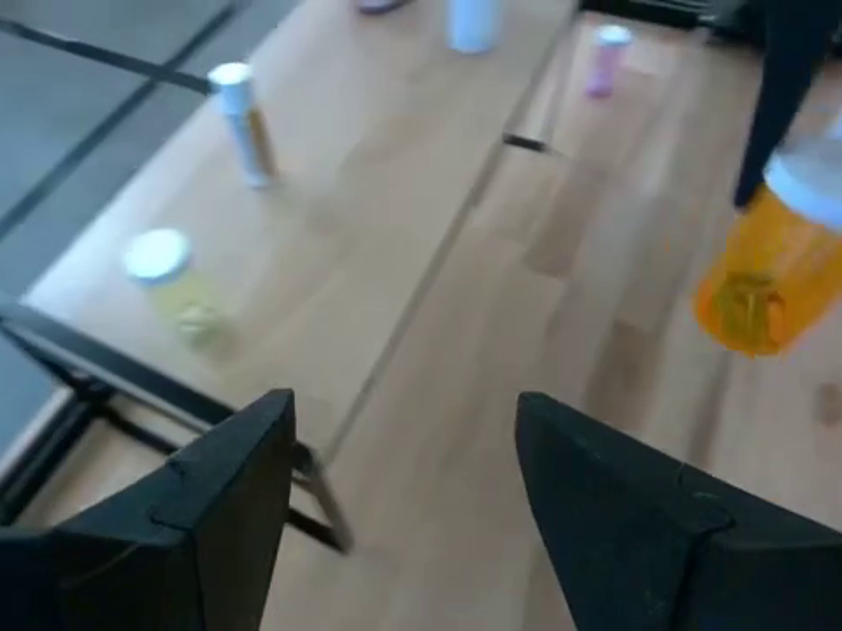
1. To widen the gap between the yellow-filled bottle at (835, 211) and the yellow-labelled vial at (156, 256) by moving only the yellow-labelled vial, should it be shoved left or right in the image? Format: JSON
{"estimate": "left"}
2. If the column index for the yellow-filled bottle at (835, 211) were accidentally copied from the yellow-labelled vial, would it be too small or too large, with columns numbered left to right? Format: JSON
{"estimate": "too small"}
